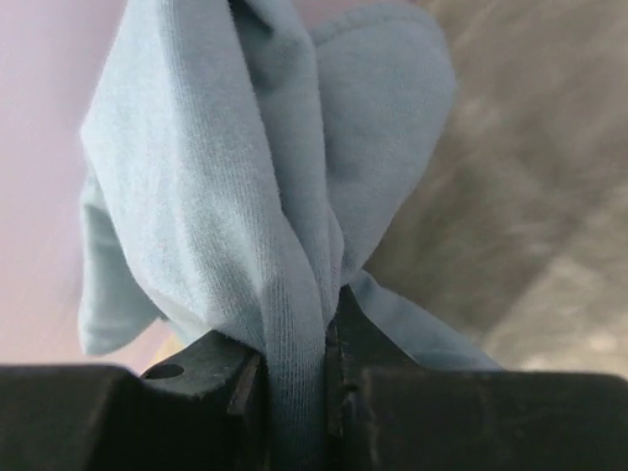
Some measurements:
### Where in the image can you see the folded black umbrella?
not in view

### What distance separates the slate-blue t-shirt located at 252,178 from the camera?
4.2 inches

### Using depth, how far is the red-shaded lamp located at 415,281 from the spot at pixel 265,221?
red-shaded lamp not visible

